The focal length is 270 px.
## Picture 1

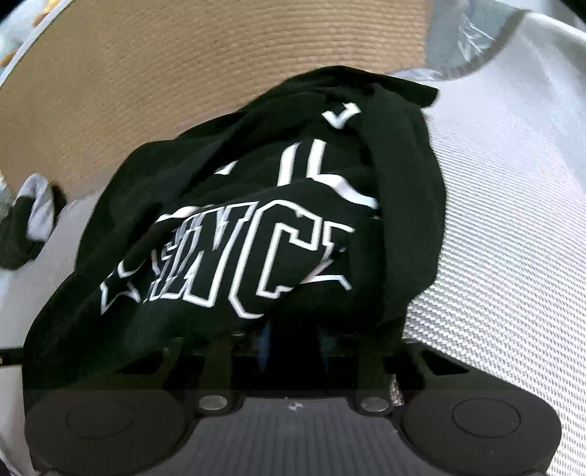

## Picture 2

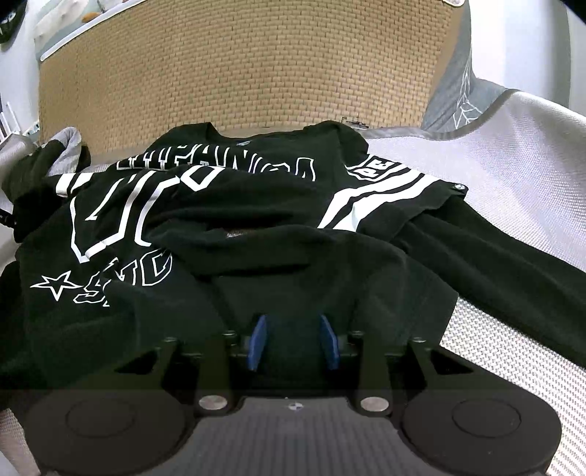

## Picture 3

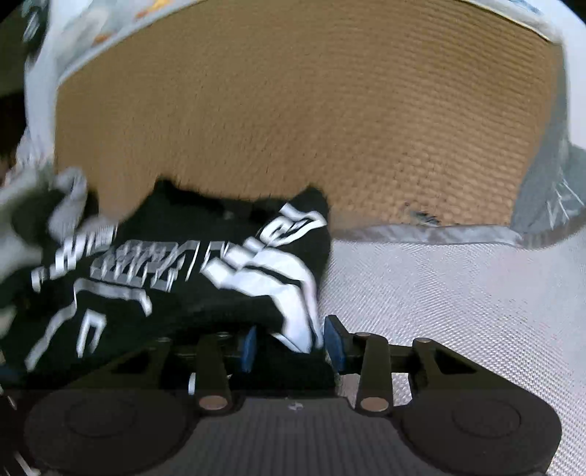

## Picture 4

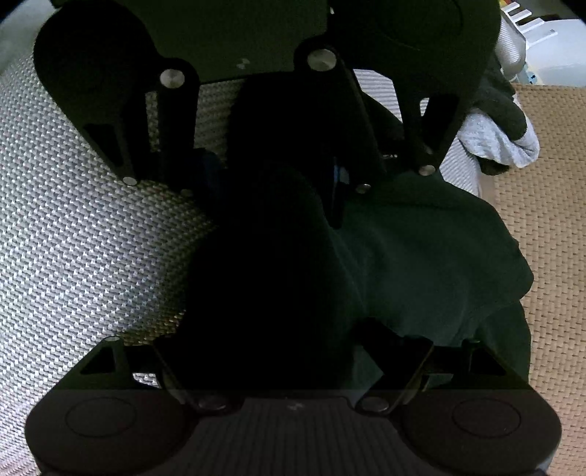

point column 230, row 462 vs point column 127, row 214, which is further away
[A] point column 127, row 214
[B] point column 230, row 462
A
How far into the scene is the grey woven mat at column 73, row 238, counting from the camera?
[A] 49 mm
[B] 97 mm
B
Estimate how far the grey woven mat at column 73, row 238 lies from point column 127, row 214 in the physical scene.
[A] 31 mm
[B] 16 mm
A
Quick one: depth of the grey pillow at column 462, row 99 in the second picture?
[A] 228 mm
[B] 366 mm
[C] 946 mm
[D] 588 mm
B
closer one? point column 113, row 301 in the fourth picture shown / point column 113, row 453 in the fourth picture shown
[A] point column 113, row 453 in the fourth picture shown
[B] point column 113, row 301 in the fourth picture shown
A
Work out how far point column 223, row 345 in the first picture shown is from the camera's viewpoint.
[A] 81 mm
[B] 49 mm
A
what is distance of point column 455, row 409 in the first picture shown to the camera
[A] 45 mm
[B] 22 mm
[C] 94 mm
A
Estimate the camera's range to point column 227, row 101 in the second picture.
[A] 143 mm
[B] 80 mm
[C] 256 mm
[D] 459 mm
D
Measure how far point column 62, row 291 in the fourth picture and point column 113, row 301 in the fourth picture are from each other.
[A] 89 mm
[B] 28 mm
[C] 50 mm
B
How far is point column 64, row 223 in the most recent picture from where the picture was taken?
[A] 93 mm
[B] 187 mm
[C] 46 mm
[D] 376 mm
A
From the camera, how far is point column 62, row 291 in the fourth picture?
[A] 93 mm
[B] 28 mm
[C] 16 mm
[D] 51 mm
A
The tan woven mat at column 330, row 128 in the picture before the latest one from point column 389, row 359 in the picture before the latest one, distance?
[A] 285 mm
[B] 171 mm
A
